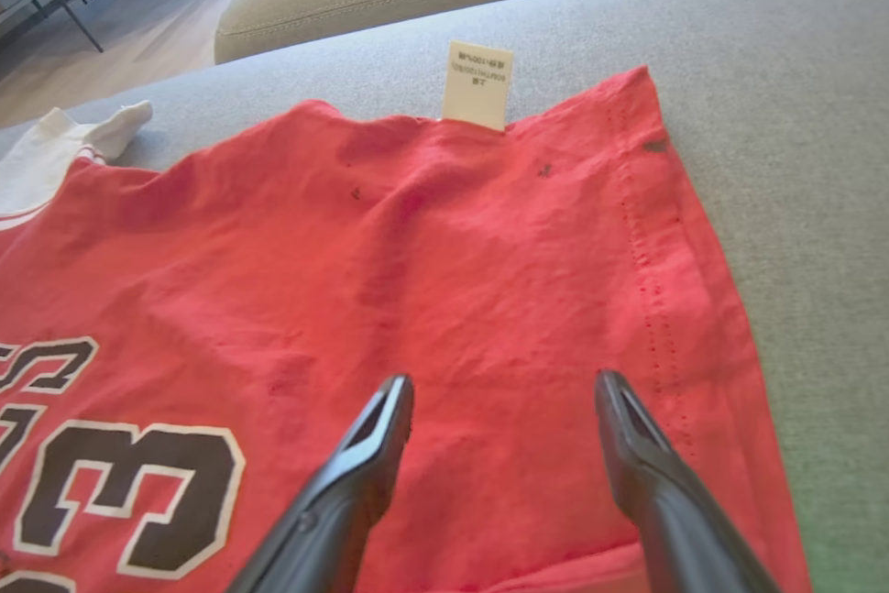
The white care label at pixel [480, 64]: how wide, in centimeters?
around 2.4 cm

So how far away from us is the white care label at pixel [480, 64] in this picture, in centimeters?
around 16.9 cm

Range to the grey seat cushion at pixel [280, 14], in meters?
around 0.480 m

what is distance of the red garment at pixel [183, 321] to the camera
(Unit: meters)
around 0.149 m

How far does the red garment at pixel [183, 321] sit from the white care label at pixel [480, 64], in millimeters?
around 140 mm

